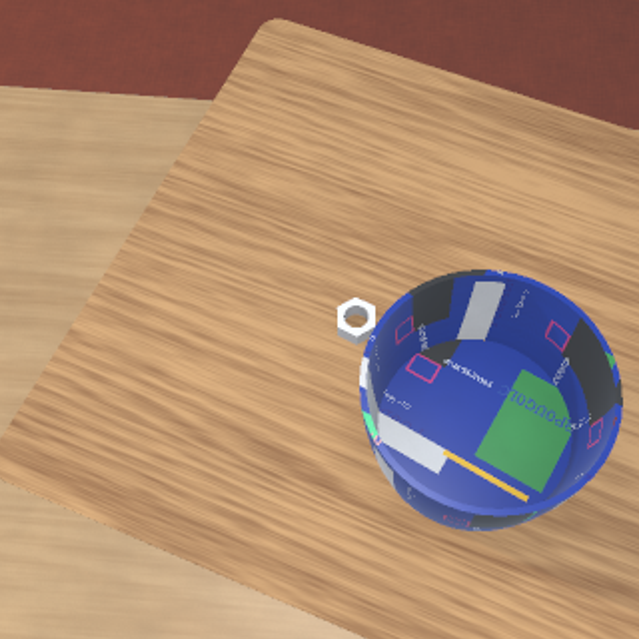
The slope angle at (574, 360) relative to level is 83°.
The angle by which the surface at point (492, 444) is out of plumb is 90°.
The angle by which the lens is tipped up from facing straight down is 26°.
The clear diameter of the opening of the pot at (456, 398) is 14.0cm.
